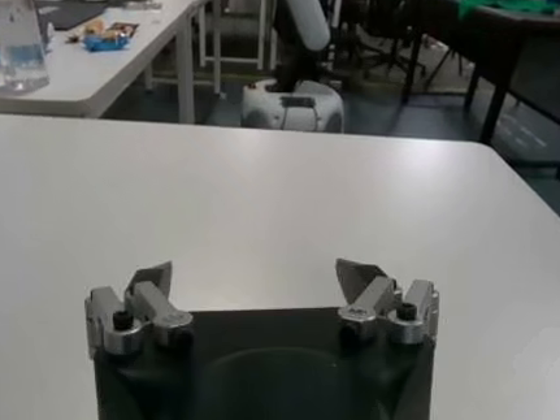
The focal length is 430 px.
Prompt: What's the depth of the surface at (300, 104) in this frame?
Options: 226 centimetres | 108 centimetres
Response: 226 centimetres

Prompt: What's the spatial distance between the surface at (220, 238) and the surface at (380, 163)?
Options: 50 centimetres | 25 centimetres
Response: 25 centimetres

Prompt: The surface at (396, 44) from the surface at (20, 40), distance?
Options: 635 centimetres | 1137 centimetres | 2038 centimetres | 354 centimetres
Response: 354 centimetres

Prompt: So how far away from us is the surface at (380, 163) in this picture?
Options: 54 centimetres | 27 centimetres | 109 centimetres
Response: 54 centimetres

